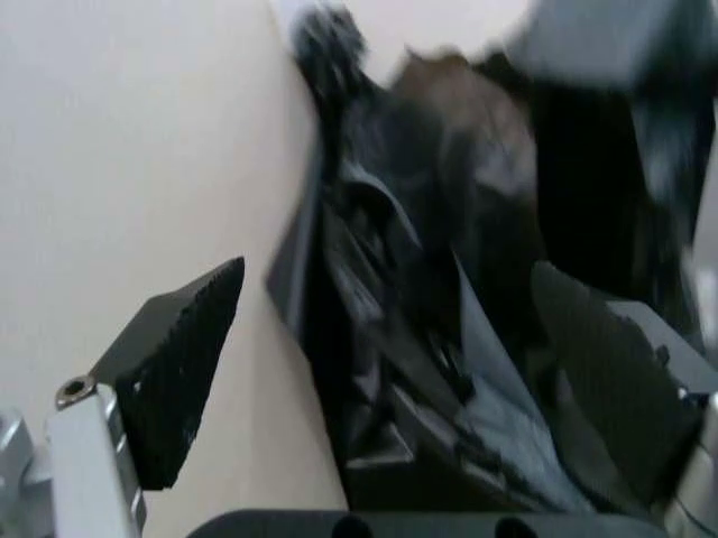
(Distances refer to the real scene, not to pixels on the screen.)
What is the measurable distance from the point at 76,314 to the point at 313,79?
22.9cm

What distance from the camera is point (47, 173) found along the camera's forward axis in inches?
8.87

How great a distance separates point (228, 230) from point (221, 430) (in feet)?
0.382

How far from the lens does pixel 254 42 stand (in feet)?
1.007

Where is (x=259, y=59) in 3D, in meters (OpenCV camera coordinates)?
(-0.083, -0.136, 0.309)

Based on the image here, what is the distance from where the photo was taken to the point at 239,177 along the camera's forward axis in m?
0.294

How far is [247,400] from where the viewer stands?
28.8 cm

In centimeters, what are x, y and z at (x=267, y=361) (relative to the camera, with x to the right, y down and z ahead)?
(-7.4, 5.5, 29.9)

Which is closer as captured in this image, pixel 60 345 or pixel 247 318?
pixel 60 345

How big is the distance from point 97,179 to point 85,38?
0.235ft

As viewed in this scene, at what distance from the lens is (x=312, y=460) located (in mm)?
318

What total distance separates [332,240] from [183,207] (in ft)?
0.371

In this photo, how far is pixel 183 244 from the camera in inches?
10.53

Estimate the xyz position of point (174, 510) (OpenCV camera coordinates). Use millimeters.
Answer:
(-130, 127, 255)

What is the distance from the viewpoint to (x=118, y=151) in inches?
9.74

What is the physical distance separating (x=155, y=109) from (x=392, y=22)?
0.257 meters

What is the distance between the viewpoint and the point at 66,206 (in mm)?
230

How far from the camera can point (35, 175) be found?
0.728ft

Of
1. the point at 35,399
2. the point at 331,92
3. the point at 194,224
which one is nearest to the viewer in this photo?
the point at 35,399

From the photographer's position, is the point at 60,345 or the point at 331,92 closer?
the point at 60,345

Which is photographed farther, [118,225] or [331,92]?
[331,92]

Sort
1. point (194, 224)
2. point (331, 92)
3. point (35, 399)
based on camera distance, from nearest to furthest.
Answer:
point (35, 399) → point (194, 224) → point (331, 92)

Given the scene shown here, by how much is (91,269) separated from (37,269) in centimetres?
2.7
